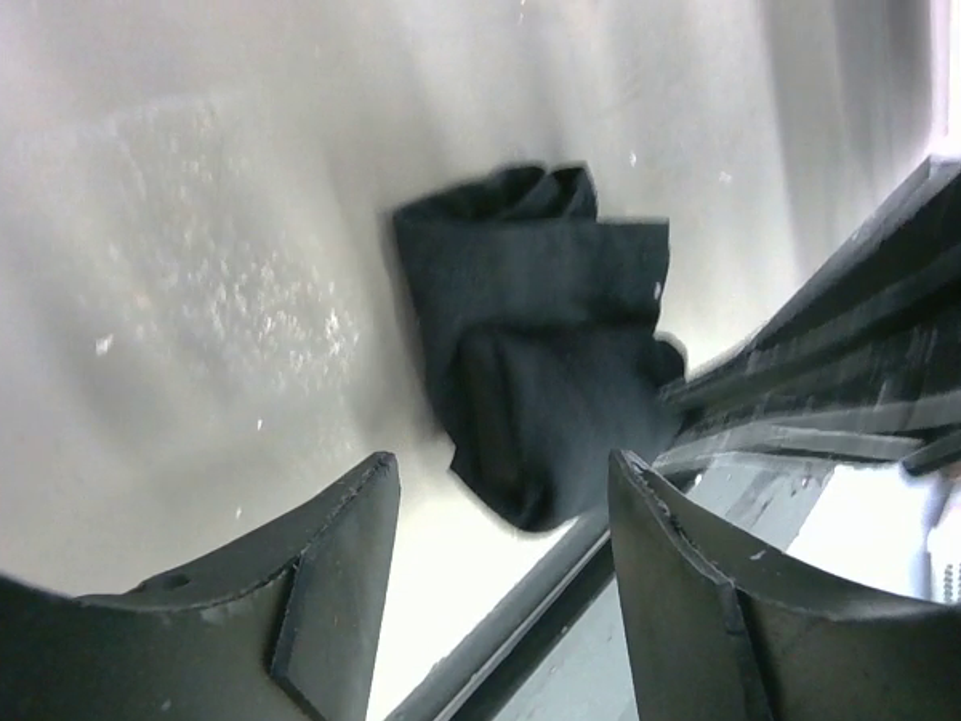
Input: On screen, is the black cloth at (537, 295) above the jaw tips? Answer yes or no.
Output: yes
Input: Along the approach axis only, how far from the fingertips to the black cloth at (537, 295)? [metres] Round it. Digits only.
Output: 0.06
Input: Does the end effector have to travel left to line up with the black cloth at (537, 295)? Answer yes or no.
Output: no
